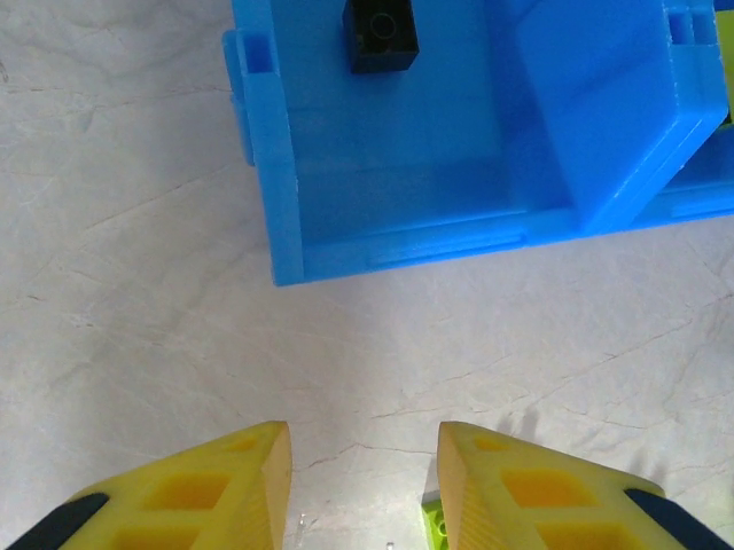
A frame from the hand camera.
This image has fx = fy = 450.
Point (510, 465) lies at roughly 0.071 m from the camera.
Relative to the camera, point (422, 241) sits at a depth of 0.194 m.
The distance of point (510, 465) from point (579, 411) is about 0.232 m.
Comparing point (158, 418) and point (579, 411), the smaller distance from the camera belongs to point (158, 418).
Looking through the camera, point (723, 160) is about 0.285 m away.
